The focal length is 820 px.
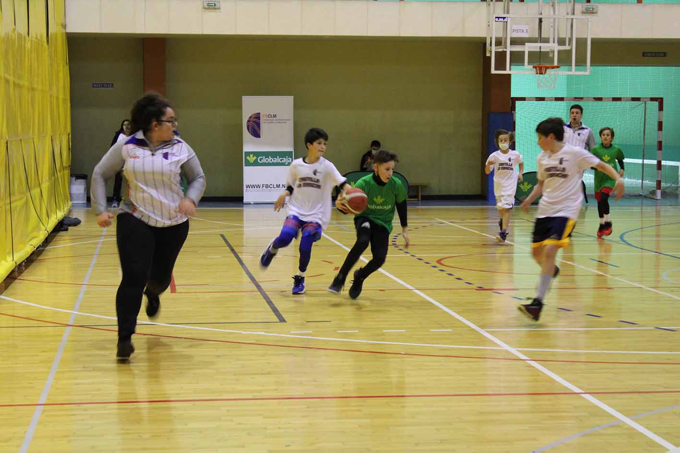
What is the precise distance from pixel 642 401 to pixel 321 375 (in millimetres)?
1851

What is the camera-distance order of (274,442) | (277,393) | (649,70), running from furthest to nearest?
(649,70) > (277,393) > (274,442)

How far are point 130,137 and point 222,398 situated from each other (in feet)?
5.94

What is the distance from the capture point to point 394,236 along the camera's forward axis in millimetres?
13258

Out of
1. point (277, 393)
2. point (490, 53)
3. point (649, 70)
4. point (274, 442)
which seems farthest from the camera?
point (649, 70)

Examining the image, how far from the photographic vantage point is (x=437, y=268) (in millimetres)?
9664

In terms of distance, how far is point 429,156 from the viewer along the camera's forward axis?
20.8m

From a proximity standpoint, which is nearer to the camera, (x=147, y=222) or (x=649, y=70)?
(x=147, y=222)

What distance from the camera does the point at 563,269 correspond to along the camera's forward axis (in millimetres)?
9555

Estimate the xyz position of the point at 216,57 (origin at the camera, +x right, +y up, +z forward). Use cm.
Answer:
(-298, 407, 1973)

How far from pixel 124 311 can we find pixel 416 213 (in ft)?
40.8

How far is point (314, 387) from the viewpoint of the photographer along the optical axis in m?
4.79

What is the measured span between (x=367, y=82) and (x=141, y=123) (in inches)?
609

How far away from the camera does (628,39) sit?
18.6m

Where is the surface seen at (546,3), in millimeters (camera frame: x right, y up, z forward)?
(4255, 4612, 16906)

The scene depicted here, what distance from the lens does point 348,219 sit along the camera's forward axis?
637 inches

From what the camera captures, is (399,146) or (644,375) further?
(399,146)

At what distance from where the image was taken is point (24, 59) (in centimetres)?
995

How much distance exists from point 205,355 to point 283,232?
7.18 ft

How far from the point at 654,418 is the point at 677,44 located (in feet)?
62.4

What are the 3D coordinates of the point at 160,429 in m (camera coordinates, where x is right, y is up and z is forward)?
(-0.88, -1.00, 4.02)

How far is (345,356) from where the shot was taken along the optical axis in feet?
18.1
